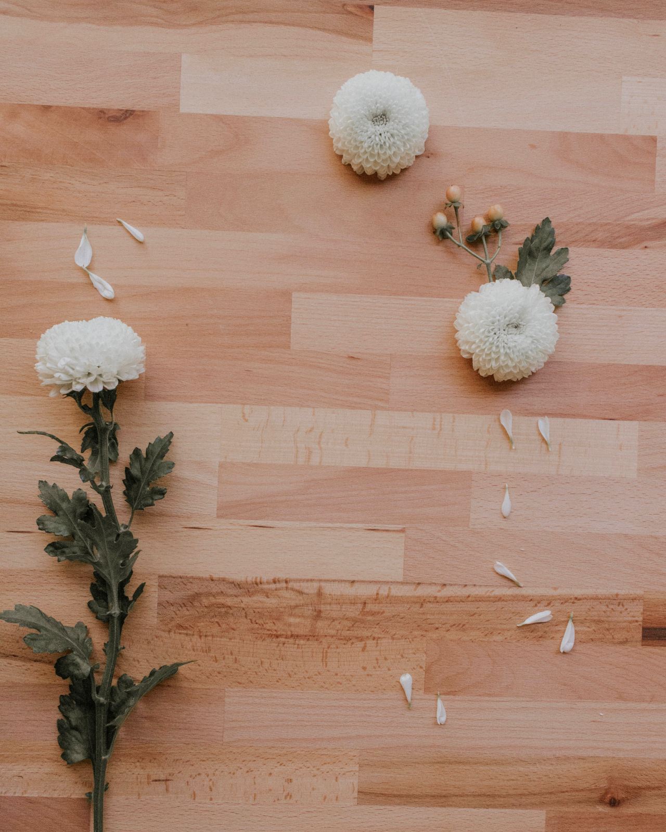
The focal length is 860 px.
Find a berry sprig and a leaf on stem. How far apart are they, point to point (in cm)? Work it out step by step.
Berry sprig: at (476, 228), depth ≈ 53.5 cm
Leaf on stem: at (543, 264), depth ≈ 53.8 cm
Gap across the image ≈ 4.8 cm
Depth gap = 53.8 − 53.5 = 0.3 cm
Distance = √(gap across the image² + depth gap²) = √(4.8² + 0.3²) = 4.8 cm
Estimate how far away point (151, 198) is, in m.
0.54
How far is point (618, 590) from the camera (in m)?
0.55
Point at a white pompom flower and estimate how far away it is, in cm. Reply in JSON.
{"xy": [379, 123], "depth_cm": 51.6}
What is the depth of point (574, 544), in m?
0.54
